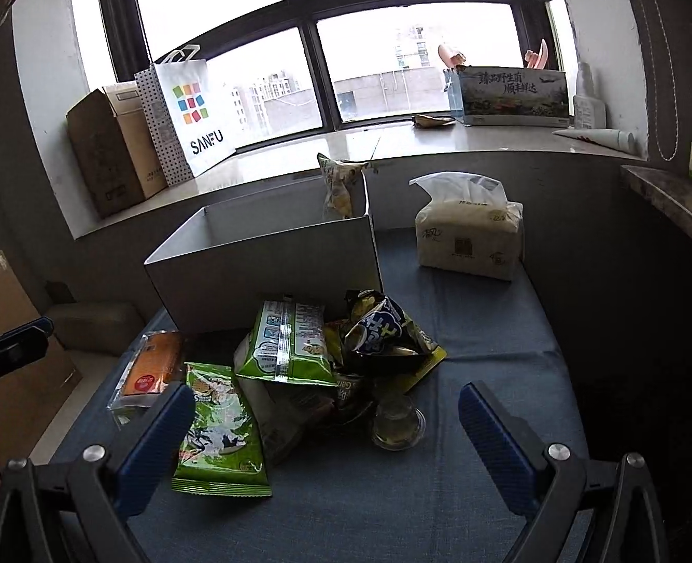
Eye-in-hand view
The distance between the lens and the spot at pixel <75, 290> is 86 cm.
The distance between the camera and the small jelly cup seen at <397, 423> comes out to 23 cm.
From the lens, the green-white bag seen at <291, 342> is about 27 cm away.
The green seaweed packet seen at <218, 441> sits 22 cm from the camera.
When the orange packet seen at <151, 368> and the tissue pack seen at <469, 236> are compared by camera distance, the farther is the tissue pack.
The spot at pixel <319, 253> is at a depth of 34 cm.
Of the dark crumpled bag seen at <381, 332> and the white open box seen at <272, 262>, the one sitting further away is the white open box.
